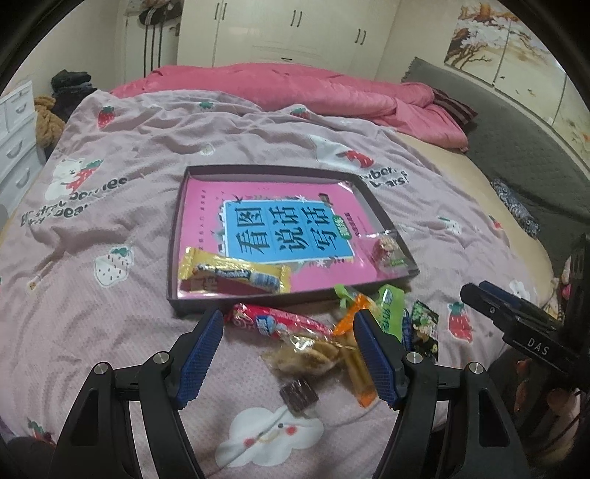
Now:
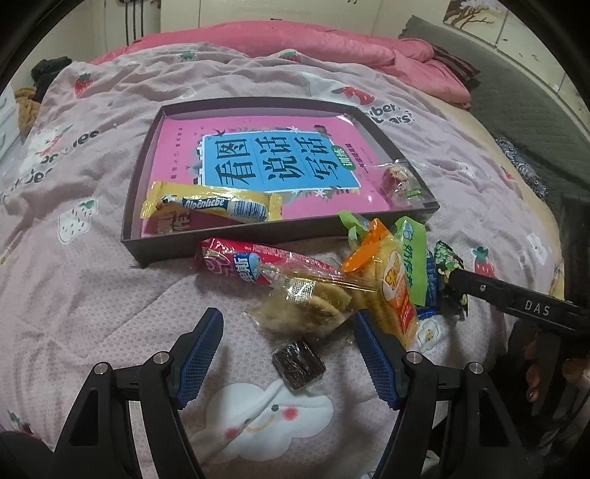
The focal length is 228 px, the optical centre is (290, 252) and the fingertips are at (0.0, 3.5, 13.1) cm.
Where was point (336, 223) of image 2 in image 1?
[331, 293]
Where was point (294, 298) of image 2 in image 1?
[299, 351]
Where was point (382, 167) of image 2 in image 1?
[373, 238]
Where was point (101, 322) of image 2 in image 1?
[145, 357]
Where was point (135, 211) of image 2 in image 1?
[173, 272]
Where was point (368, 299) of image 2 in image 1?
[351, 353]
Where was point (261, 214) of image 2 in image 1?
[275, 285]
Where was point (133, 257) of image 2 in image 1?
[172, 308]
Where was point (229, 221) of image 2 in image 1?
[251, 289]
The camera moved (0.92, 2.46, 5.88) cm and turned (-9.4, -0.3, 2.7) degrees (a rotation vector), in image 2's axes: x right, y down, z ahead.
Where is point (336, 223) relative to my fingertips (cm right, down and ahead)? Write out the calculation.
Same point in image 1: (331, 293)
Lens distortion: too large to triangulate
Depth ≈ 17.8 cm
Right of the camera = (x − centre x) × depth / focal length = (336 − 290) × 17.8 / 228 = 3.6 cm
Down from the camera = (y − centre y) × depth / focal length = (223 − 252) × 17.8 / 228 = -2.3 cm
From the fingertips = (right, down, depth) − fingertips = (3.6, -2.3, 17.8) − (0.0, 3.5, 13.1) = (3.6, -5.8, 4.7) cm
Between the fingers? no
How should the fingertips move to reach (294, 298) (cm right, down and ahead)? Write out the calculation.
Same point in image 1: (299, 351)
Lens distortion: too large to triangulate
Depth ≈ 11.9 cm
Right of the camera = (x − centre x) × depth / focal length = (294 − 290) × 11.9 / 228 = 0.2 cm
Down from the camera = (y − centre y) × depth / focal length = (298 − 252) × 11.9 / 228 = 2.4 cm
From the fingertips = (right, down, depth) − fingertips = (0.2, 2.4, 11.9) − (0.0, 3.5, 13.1) = (0.2, -1.1, -1.2) cm
Between the fingers? maybe
